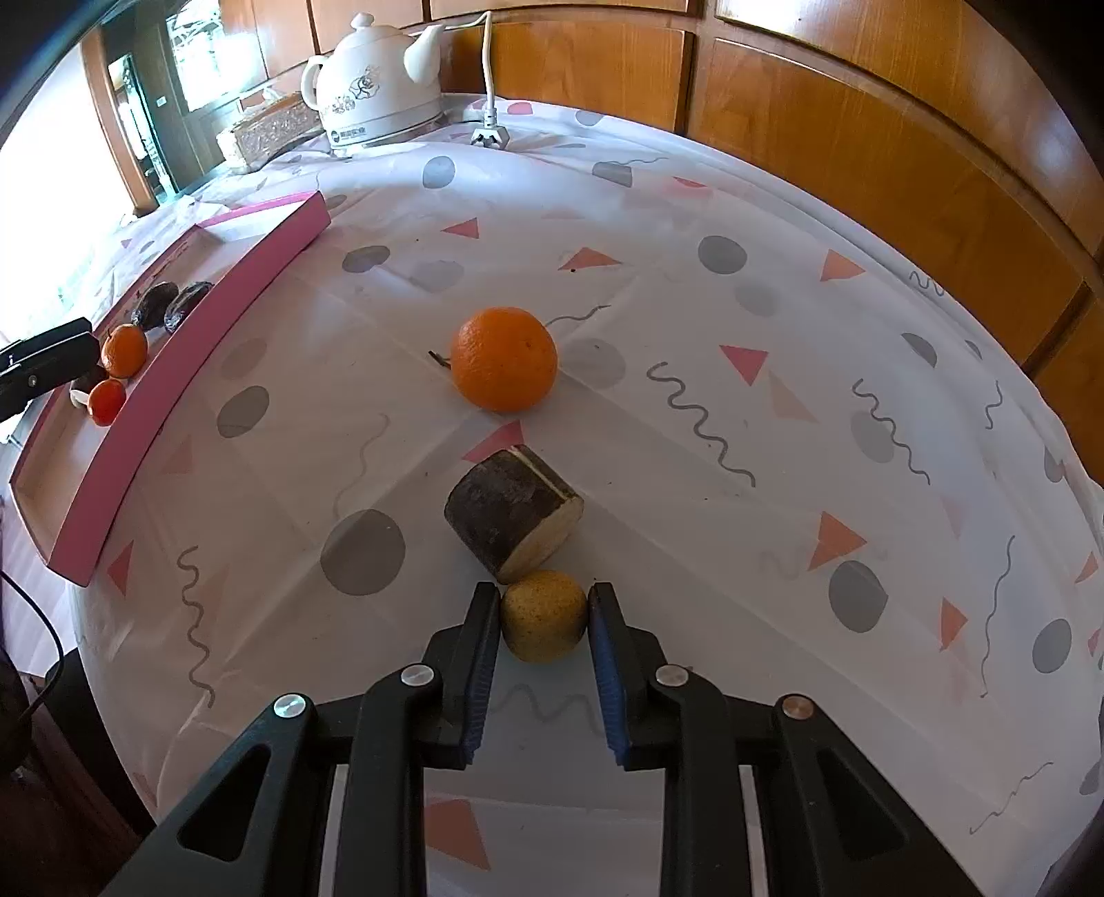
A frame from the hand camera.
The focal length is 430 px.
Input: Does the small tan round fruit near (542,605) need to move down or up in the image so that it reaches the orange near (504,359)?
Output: up
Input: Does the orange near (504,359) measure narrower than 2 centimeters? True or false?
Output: false
